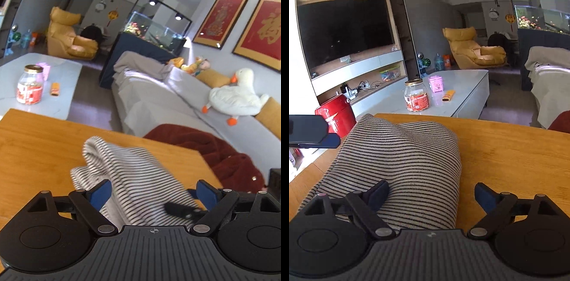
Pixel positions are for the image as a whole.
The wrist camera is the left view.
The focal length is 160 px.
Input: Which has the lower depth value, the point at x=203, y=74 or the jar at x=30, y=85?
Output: the jar at x=30, y=85
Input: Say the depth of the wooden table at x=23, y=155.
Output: 22.4 centimeters
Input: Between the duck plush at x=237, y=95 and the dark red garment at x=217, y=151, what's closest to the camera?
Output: the dark red garment
